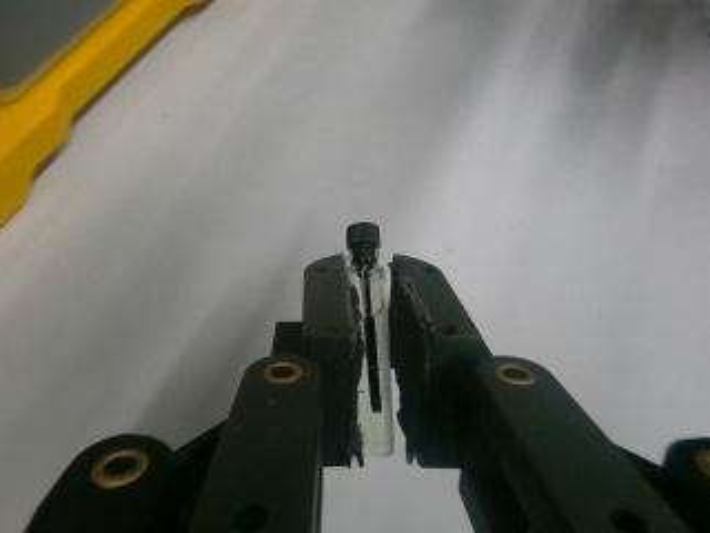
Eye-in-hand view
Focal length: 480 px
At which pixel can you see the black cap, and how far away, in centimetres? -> (362, 236), 10 cm
